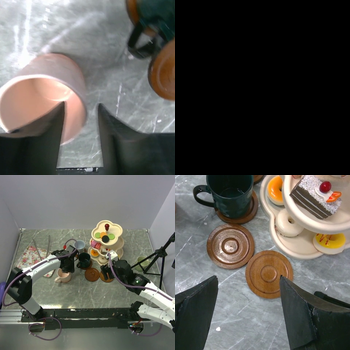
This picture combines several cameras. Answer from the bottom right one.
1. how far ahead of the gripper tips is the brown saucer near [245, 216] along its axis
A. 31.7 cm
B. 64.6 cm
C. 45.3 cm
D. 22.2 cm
D. 22.2 cm
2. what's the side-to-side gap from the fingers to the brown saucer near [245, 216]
1.7 cm left
